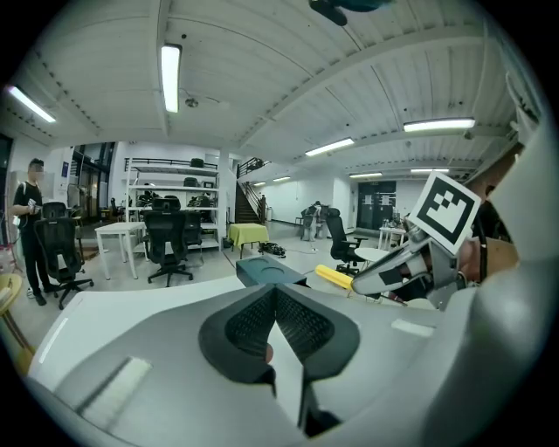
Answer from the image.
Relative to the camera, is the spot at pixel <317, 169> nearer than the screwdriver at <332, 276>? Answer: No
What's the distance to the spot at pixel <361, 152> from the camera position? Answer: 3.18 meters
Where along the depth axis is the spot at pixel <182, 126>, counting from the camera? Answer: 2.23 meters
